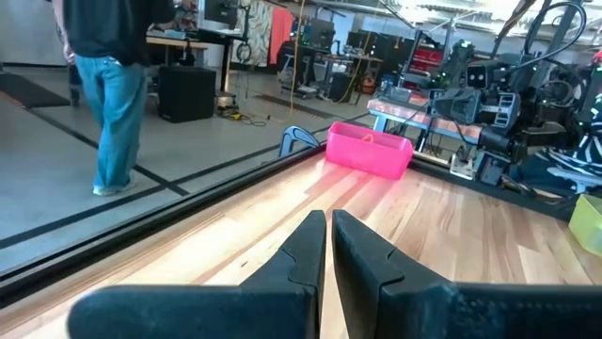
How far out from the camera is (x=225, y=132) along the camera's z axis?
3.381 metres

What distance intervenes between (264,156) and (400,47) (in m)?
2.938

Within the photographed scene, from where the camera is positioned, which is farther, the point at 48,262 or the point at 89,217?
the point at 89,217

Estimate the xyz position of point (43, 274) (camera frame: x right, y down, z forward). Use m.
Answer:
(-0.223, 0.088, 0.260)

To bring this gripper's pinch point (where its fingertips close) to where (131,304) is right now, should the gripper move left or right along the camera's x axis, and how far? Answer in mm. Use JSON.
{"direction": "left", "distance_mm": 30}

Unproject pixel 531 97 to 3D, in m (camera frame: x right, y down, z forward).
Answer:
(0.442, -0.144, 0.582)

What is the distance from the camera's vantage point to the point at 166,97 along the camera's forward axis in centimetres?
330.8

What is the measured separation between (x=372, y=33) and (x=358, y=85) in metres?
0.771

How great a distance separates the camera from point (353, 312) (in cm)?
7.7

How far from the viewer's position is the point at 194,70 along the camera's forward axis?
335.9 cm

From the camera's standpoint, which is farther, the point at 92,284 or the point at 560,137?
the point at 560,137

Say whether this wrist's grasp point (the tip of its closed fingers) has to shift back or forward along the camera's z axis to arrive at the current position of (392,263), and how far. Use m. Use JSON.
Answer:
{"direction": "back", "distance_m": 0.043}

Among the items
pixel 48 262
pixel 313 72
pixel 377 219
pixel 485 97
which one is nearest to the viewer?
pixel 48 262

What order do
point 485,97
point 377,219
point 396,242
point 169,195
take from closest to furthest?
1. point 396,242
2. point 377,219
3. point 485,97
4. point 169,195

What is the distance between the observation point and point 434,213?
539 millimetres

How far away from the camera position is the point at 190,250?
1.094ft

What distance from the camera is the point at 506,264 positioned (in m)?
0.430

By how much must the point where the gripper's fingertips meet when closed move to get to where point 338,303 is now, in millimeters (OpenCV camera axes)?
(25, 113, 195)

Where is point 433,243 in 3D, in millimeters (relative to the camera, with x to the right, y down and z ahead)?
(190, 104, 444)

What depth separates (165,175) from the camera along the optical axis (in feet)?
7.279

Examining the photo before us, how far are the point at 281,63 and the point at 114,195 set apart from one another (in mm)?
3679

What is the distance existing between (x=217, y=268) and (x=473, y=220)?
453 mm

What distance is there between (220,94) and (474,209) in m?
4.024

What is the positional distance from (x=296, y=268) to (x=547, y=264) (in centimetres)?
54.7

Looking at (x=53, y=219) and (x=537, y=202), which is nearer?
(x=537, y=202)

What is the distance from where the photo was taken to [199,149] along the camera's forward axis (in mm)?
2791

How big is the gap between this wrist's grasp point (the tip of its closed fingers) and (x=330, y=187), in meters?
0.445
